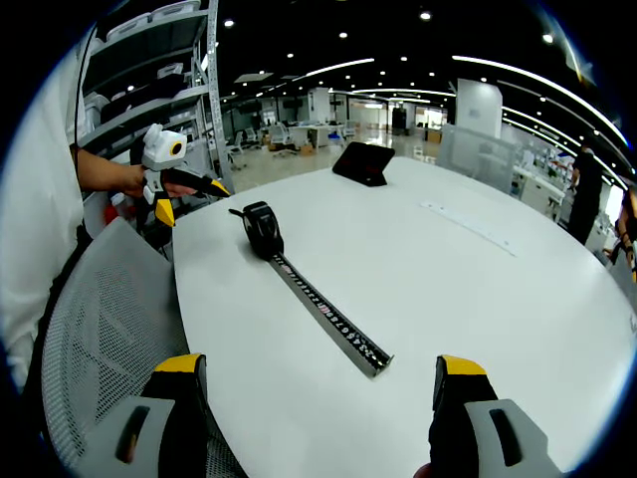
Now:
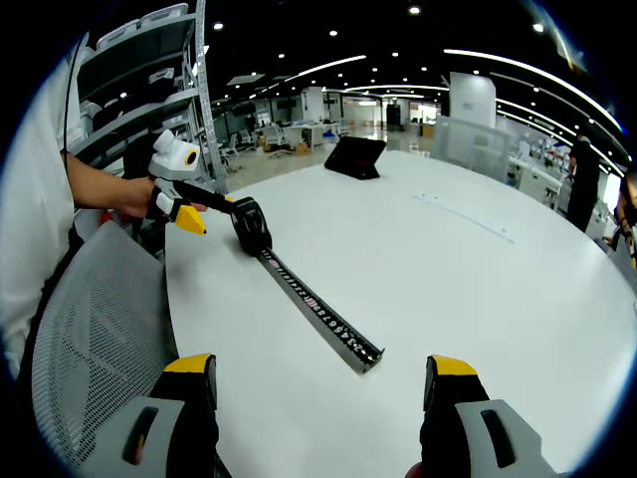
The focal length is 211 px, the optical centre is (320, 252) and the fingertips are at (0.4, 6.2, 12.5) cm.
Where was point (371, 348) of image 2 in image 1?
[381, 354]
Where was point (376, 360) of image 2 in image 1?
[386, 366]
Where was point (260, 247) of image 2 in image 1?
[272, 251]
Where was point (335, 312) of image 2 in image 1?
[348, 319]
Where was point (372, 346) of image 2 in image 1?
[382, 352]
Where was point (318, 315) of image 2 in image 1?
[330, 321]
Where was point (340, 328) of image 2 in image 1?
[352, 334]
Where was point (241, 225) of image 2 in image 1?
[254, 229]
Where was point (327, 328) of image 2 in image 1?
[340, 334]
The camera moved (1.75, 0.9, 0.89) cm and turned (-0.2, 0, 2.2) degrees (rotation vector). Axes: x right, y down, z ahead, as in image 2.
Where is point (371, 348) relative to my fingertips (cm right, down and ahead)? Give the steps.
Same point in image 1: (381, 354)
Lens distortion: too large to triangulate
Estimated depth ≈ 18.5 cm
Right of the camera ≈ 4.9 cm
Down from the camera ≈ 9.3 cm
Offset = (right, down, depth) - fingertips = (4.9, 9.3, 18.5) - (0.4, 6.2, 12.5) = (4.5, 3.1, 6.0) cm
Is that point where the fingertips would close? no
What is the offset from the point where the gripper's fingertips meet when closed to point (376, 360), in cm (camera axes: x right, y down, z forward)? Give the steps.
Same point in image 1: (386, 366)
Lens distortion: too large to triangulate
Estimated depth ≈ 17.5 cm
Right of the camera ≈ 5.3 cm
Down from the camera ≈ 10.2 cm
Offset = (right, down, depth) - fingertips = (5.3, 10.2, 17.5) - (0.4, 6.2, 12.5) = (4.9, 4.0, 5.0) cm
Is that point where the fingertips would close? no
